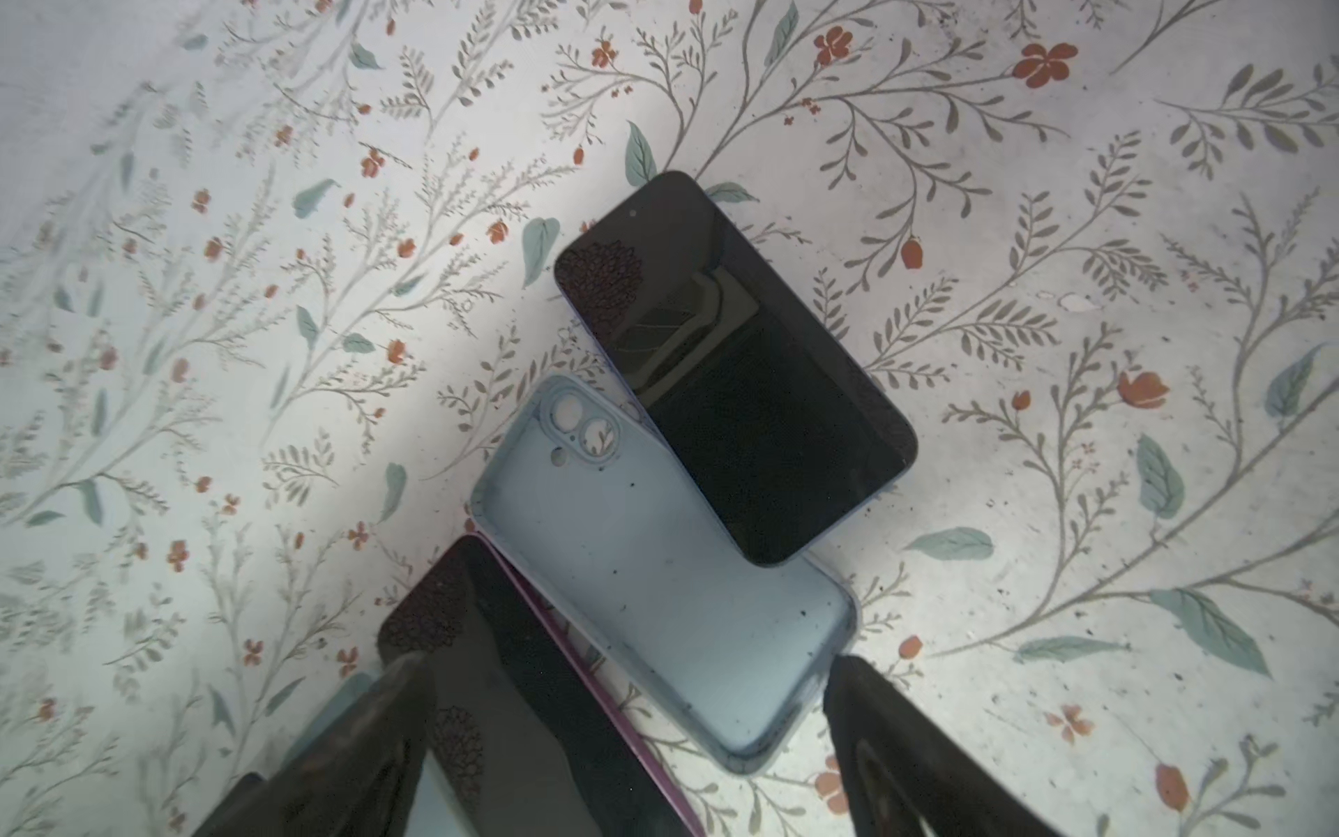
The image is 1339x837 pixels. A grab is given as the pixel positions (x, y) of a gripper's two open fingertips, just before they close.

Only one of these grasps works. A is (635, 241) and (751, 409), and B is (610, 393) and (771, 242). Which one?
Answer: B

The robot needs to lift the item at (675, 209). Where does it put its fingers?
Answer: [[630, 426], [807, 276]]

